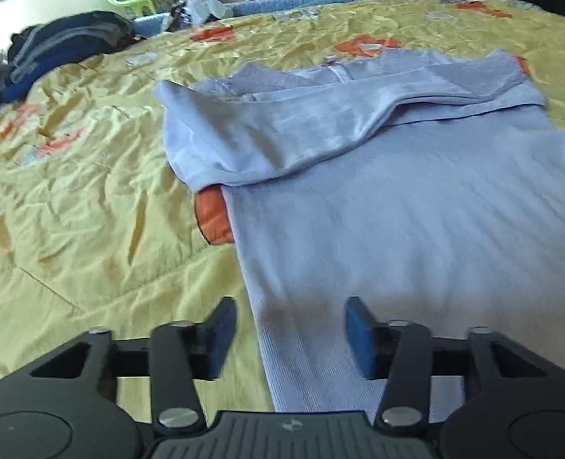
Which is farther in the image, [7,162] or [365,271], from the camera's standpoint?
[7,162]

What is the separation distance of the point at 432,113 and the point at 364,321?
247mm

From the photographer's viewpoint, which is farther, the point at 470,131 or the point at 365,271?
the point at 470,131

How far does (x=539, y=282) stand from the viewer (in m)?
0.163

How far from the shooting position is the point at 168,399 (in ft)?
0.212

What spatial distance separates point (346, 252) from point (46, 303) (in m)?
0.186

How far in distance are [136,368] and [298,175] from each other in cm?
19.3

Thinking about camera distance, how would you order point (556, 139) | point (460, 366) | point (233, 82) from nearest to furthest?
point (460, 366) → point (556, 139) → point (233, 82)

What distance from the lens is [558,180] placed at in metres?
0.214

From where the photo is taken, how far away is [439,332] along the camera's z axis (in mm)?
157

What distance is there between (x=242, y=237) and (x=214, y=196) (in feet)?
0.178

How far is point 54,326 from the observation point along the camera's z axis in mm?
189

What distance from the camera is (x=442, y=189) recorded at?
226mm

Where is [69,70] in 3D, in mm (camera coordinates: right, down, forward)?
(-398, -289, 581)

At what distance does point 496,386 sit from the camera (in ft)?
0.206

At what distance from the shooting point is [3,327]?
190mm

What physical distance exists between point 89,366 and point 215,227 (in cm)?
16.5

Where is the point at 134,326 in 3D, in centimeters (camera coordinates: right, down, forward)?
(-7.8, 5.2, 18.6)

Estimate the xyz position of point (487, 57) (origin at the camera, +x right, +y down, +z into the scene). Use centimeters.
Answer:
(23.2, -19.4, 35.4)

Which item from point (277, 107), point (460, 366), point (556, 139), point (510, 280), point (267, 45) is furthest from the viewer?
point (267, 45)

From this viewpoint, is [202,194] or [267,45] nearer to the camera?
[202,194]

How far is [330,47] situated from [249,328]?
1.440ft

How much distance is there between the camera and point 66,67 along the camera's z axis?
582 millimetres
